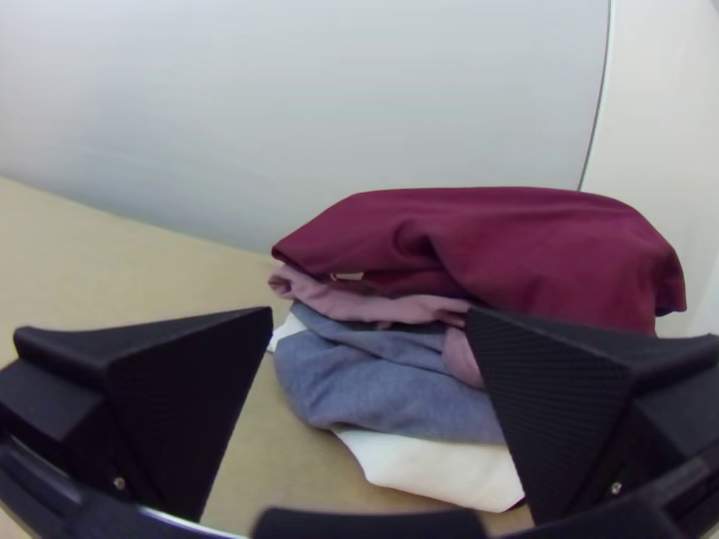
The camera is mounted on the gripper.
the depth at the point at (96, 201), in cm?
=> 54 cm
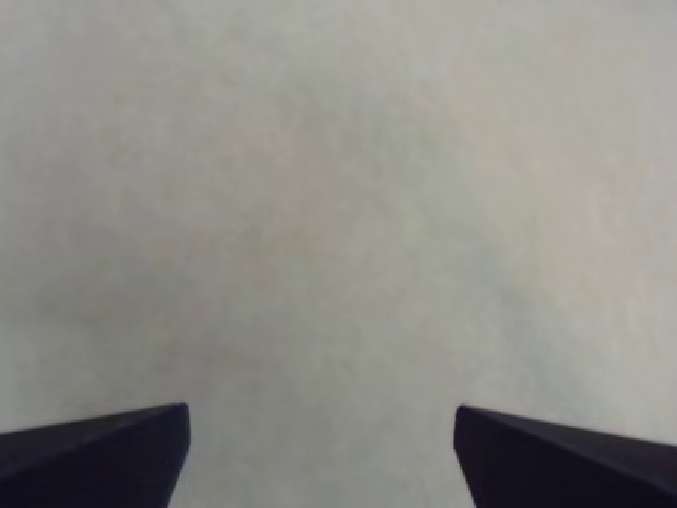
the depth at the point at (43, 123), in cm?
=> 15 cm
